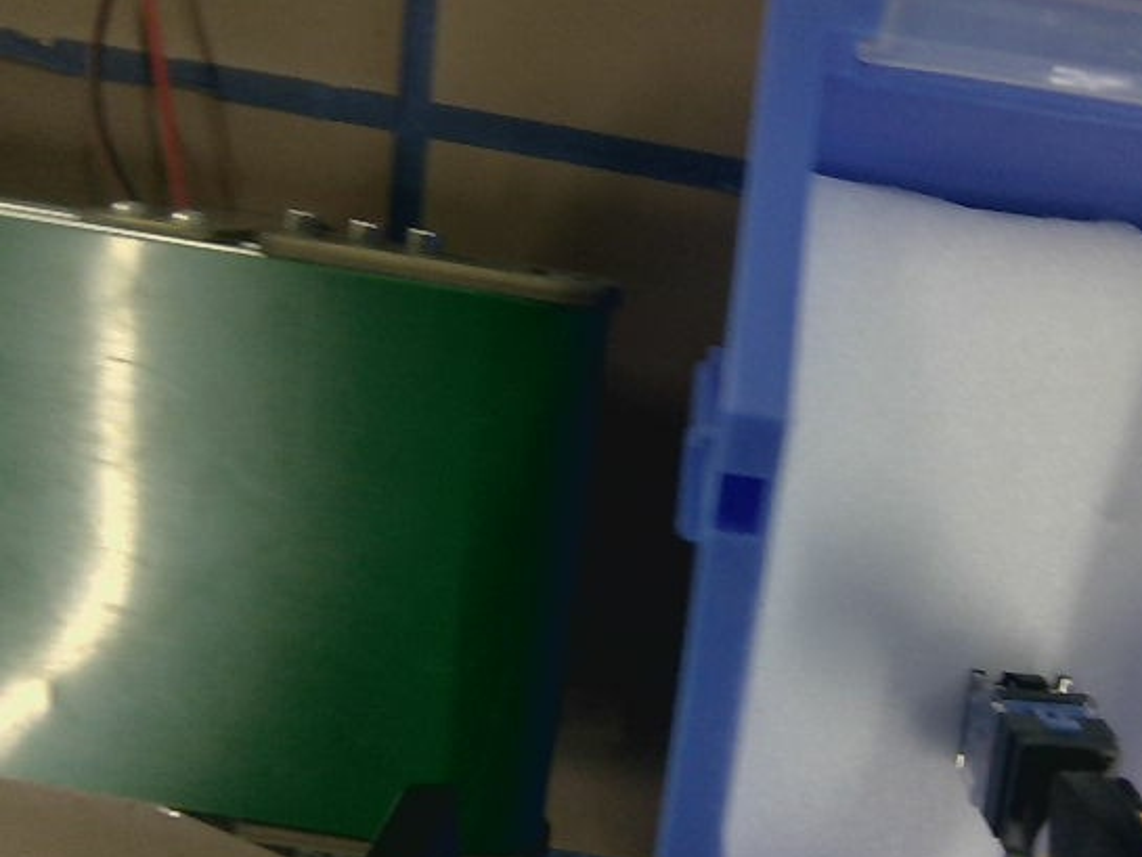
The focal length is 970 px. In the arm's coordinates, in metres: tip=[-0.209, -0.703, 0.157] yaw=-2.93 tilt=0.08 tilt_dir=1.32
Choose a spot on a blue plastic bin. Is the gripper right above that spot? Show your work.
Blue plastic bin: pixel (971, 86)
Spot straight below the gripper: (743, 753)
Error right in the picture ~ 0.053 m
Error up in the picture ~ 0.124 m
Picture right, in the arm's axes = (cos(yaw), sin(yaw)) = (cos(-2.93), sin(-2.93)) = (-0.978, -0.210)
Picture up, in the arm's axes = (-sin(yaw), cos(yaw)) = (0.210, -0.978)
Move = error right * picture right + error up * picture up = 0.053 * (-0.978, -0.210) + 0.124 * (0.210, -0.978) = (-0.026, -0.132) m
New position = tip + move = (-0.209, -0.703) + (-0.026, -0.132) = (-0.235, -0.835) m
Distance to move = sqrt((-0.026)**2 + (-0.132)**2) = 0.135 m
Lined up (within 0.02 m)? 0.135 >= 0.02, so no
